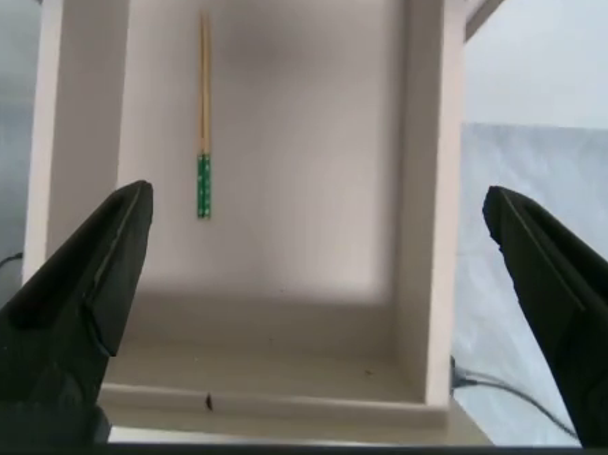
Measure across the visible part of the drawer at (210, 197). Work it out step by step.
True span: about 34.1 cm
Edges: (31, 188), (456, 211)
Span in the image = sqrt((456 - 31)^2 + (211 - 188)^2) = 426 px
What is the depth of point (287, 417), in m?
0.36
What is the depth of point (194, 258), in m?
0.50
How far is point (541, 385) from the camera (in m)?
0.86
